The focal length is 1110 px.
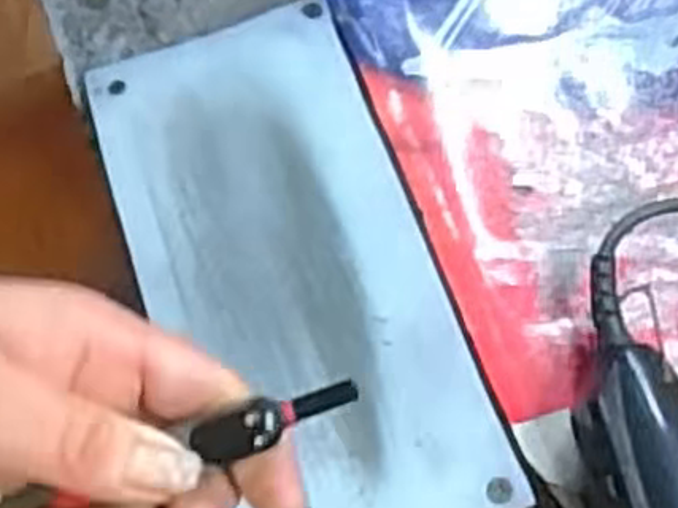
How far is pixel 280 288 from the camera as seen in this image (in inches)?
14.45

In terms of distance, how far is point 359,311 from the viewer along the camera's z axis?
36.2cm

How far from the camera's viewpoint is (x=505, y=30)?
16.46 inches

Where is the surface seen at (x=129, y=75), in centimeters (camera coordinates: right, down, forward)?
(-7.5, -6.4, 40.2)

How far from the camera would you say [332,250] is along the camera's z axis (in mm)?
370

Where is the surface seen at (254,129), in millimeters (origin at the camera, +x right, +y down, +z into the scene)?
(-29, -43, 390)

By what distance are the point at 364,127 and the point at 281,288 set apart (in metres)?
0.07

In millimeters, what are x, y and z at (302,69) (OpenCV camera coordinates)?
(-13, -66, 400)

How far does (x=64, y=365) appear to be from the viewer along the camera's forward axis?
27.7cm

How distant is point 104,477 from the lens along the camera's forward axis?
0.27m

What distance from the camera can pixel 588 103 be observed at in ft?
1.31

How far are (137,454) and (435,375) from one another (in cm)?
11.3

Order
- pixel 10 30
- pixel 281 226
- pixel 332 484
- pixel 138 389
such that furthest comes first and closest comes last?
pixel 10 30, pixel 281 226, pixel 332 484, pixel 138 389

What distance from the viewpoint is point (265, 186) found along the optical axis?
380mm

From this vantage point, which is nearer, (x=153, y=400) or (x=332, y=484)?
(x=153, y=400)

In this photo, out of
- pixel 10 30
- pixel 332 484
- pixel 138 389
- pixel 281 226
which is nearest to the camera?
pixel 138 389

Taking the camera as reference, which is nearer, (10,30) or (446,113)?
(446,113)

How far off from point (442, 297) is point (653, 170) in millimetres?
91

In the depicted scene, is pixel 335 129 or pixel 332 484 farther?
pixel 335 129

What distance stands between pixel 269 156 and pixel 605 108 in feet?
0.40

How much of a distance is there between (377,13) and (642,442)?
0.19 m

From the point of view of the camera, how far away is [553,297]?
14.53 inches

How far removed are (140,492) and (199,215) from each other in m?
0.13
